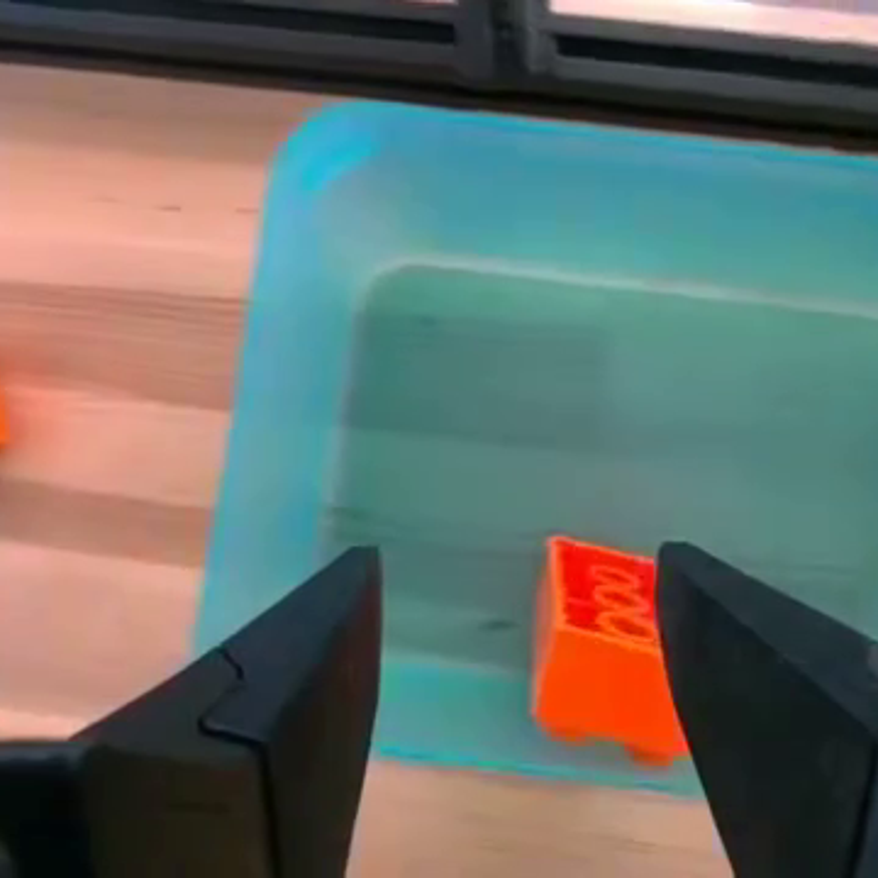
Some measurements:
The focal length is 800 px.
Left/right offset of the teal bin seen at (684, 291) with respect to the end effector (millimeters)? 55mm right
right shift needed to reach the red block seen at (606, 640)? yes
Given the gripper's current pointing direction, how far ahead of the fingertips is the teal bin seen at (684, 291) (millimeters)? 130mm
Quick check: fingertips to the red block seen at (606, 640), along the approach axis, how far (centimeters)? 4.6cm
